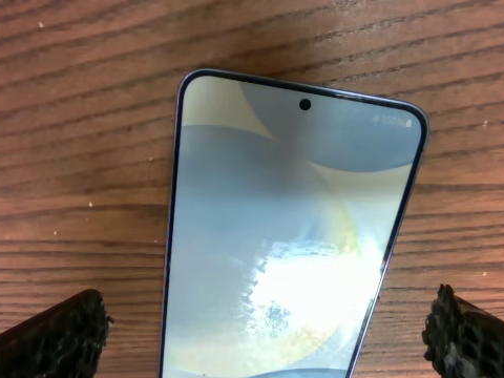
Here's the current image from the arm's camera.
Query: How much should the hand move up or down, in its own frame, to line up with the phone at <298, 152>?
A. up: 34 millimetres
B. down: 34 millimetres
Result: A
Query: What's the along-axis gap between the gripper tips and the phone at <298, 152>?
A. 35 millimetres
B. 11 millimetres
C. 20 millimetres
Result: A
